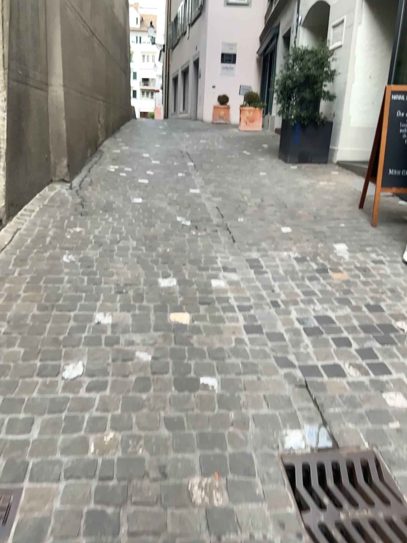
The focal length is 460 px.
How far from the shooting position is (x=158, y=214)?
13.7 feet

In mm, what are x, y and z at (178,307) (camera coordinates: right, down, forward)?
(-141, 241, 2613)

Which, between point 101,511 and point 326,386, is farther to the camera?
point 326,386

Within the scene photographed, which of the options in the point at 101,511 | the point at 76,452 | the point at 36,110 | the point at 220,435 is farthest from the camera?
the point at 36,110

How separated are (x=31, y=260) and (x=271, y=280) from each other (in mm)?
1579

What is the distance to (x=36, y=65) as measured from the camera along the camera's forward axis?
4.10 meters

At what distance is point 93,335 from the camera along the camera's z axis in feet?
7.44

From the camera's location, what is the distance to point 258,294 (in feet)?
9.32

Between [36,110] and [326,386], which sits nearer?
[326,386]

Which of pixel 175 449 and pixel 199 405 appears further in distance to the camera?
pixel 199 405

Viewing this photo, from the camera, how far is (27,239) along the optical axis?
3287mm

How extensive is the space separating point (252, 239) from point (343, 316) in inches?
50.3

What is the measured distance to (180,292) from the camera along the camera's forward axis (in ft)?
9.15

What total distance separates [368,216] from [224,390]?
2.91 meters

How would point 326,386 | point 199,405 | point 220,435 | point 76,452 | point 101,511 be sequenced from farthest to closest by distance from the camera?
point 326,386 → point 199,405 → point 220,435 → point 76,452 → point 101,511

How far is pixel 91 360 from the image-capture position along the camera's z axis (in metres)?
2.08

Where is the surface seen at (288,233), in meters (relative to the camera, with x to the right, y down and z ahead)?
(0.74, -0.28, 3.92)

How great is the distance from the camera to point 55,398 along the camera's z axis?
1834mm

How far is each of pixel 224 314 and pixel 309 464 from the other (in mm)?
1067

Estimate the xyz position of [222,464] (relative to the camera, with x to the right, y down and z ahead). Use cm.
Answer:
(7, 70, 161)

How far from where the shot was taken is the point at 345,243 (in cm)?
369

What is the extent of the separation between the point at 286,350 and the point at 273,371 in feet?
0.66

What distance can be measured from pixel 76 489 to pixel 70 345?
2.68 ft
